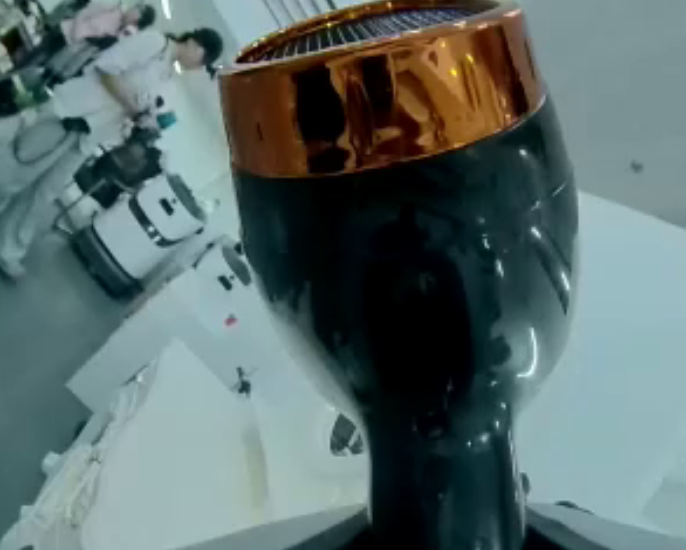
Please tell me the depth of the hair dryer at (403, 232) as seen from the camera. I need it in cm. ~6.7 cm
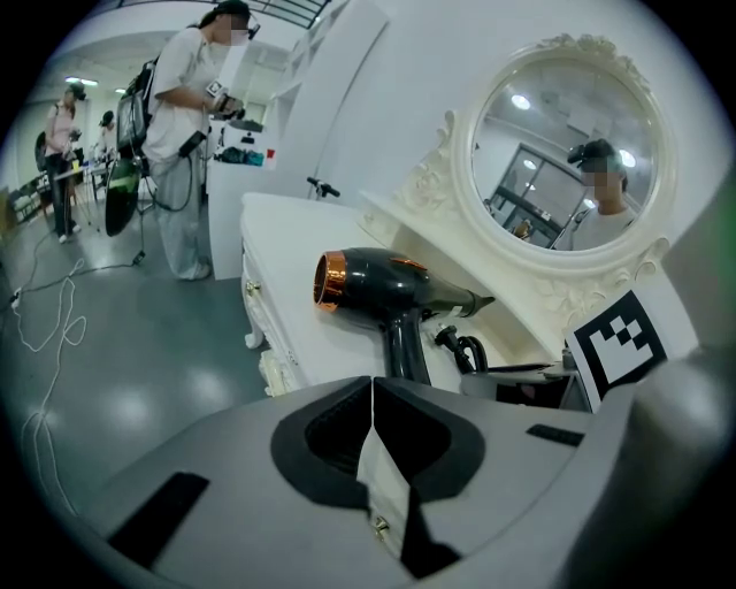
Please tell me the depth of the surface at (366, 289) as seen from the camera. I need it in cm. ~14.4 cm
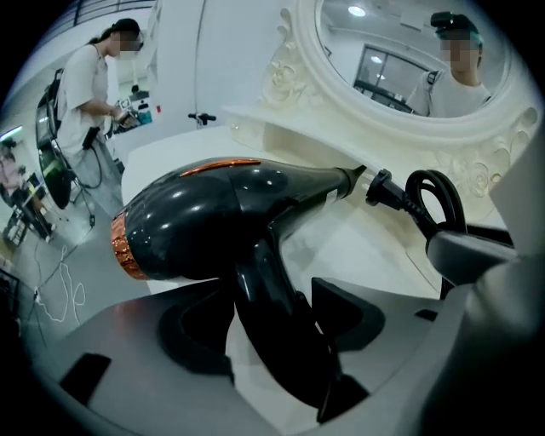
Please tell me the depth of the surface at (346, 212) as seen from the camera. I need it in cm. ~21.1 cm
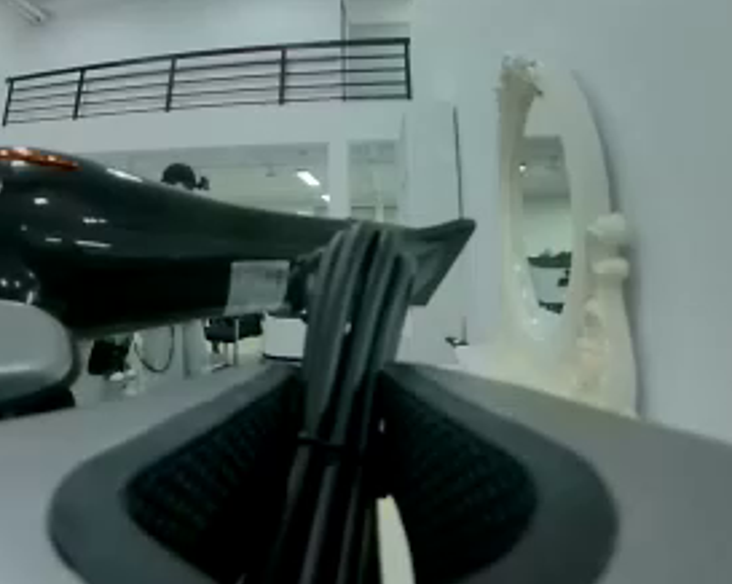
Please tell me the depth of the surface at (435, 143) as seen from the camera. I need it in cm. ~186.6 cm
